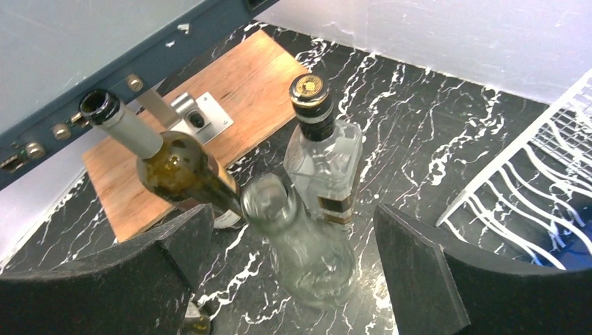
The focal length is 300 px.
### Along the horizontal axis, is the gold label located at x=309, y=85 to the left of the gripper? Reply YES or NO.
NO

### Tell me whether the gold label is left or right of the bottle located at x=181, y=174 in the image.
Right

### On the screen, to get to the bottle, which vertical direction does the gold label need to take?
Down

